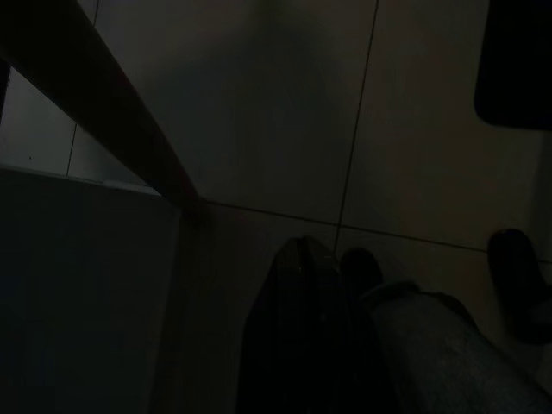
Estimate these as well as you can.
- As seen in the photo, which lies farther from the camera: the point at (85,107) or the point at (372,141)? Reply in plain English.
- Farther: the point at (372,141)
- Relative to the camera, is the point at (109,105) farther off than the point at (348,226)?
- Nope
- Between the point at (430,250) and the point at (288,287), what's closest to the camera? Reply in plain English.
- The point at (288,287) is closer.
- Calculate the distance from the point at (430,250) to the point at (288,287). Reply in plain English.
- I get 0.631 m.
